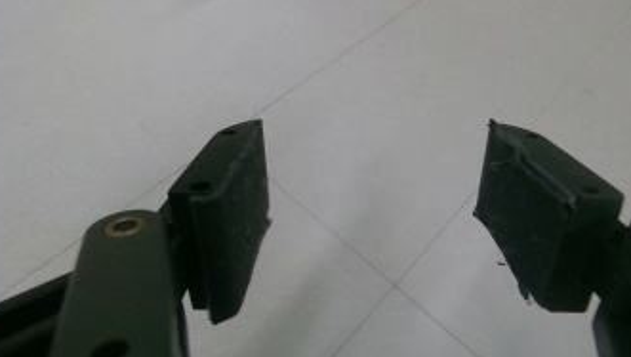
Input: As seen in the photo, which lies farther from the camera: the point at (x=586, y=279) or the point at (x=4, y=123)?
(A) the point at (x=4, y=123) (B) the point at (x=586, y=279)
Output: A
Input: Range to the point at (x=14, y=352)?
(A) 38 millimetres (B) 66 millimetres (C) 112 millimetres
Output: B
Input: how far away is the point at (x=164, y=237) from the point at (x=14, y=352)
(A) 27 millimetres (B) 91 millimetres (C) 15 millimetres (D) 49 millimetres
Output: A
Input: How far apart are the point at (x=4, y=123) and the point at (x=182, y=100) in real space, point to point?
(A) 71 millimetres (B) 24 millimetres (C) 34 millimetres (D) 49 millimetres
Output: A
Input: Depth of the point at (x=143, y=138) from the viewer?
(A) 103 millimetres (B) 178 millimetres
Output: B
